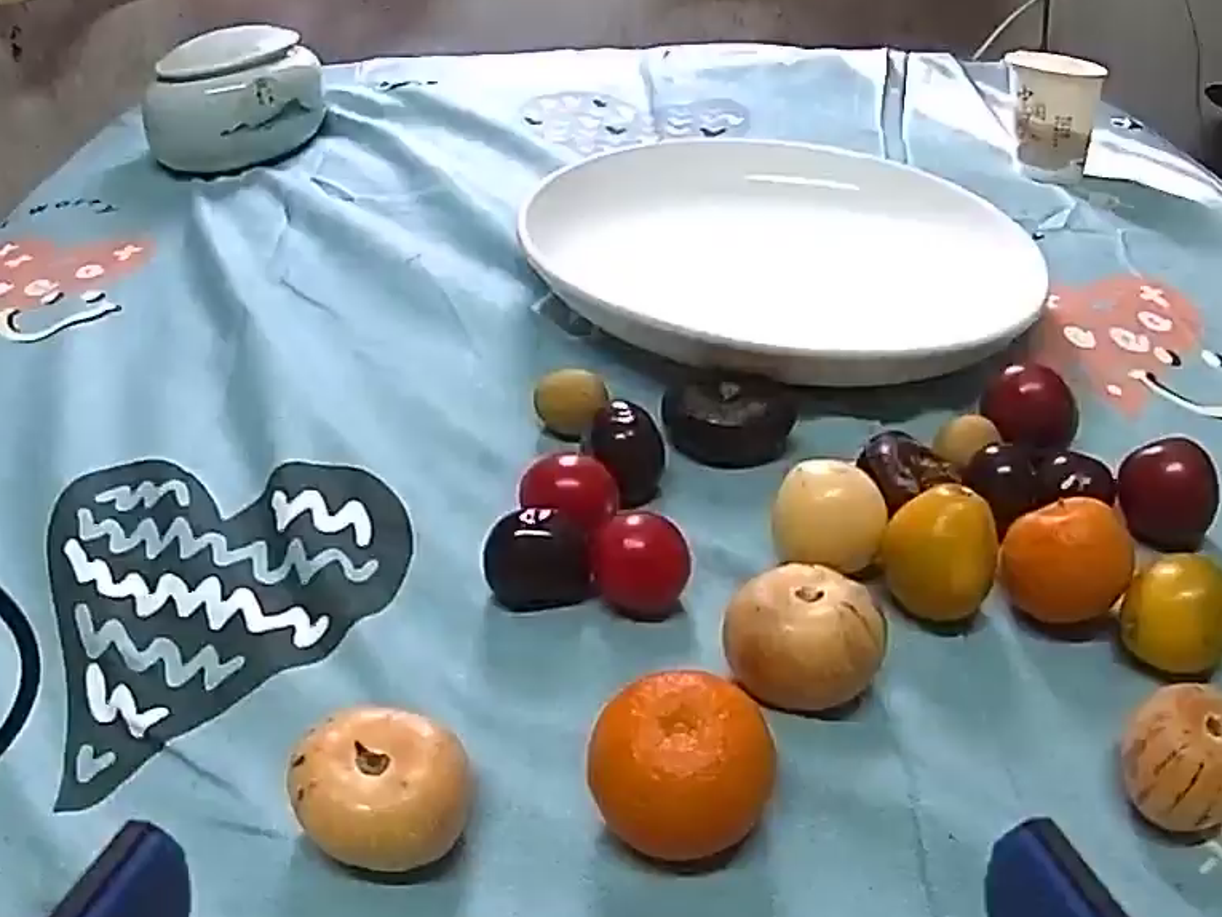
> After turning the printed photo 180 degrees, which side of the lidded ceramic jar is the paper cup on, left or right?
left
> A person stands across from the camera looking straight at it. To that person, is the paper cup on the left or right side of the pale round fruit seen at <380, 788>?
left
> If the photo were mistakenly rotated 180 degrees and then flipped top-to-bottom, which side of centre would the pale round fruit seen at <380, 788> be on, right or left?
right
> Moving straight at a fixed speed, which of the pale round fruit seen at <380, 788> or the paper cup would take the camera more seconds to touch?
the paper cup
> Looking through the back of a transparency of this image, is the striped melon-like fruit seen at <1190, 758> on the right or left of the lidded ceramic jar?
left
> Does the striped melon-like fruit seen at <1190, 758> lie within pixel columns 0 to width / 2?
no
